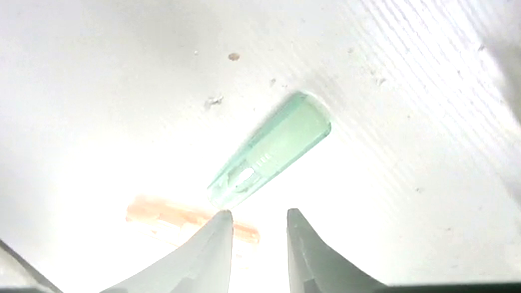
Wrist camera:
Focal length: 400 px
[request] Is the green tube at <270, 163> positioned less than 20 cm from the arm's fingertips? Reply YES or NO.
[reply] YES
